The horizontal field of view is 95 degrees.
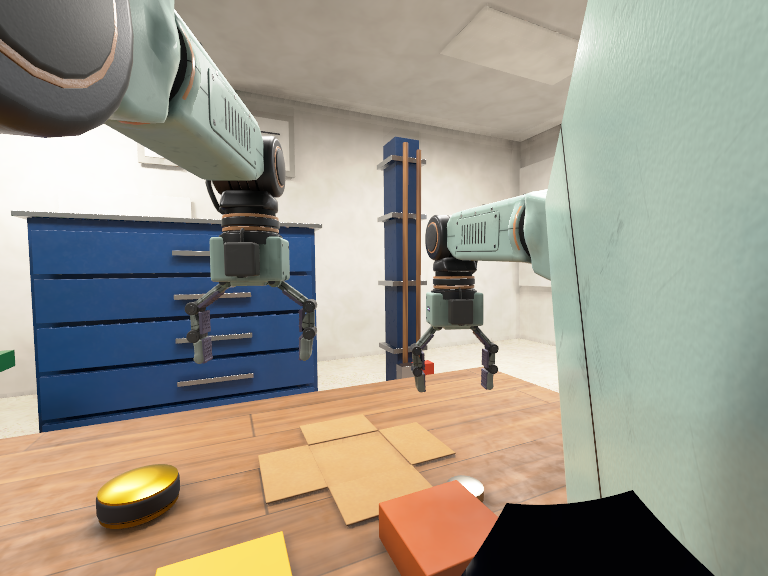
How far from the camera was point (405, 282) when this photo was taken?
2.81m

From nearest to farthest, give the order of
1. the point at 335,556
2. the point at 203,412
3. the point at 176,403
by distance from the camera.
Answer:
the point at 335,556, the point at 203,412, the point at 176,403

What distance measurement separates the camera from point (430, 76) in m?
4.05

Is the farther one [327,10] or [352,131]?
[352,131]

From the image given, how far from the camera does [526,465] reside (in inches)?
26.11

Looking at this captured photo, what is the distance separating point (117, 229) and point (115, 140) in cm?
243.4

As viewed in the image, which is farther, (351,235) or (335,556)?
(351,235)

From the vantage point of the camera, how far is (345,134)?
4.87 metres

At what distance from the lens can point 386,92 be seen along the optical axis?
14.442 feet

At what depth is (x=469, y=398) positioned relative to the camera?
101.5cm

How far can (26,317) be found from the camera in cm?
358.7

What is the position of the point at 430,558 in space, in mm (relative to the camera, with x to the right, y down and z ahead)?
(51, 299, 390)

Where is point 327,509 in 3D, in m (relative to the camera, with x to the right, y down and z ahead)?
(-0.088, 0.343, 0.547)

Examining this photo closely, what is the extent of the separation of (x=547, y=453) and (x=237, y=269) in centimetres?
68.3

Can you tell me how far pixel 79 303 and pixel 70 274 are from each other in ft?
0.67

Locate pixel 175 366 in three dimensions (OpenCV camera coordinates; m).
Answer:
(-1.323, 0.498, 2.241)

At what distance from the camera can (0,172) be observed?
3.47m

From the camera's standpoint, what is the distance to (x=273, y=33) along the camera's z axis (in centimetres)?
329.3

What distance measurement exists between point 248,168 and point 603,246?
1.133ft

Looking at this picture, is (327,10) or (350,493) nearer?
(350,493)

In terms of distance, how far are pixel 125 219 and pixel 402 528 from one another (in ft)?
8.04

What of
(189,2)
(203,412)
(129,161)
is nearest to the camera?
(203,412)

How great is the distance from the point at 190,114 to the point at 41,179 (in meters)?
4.87
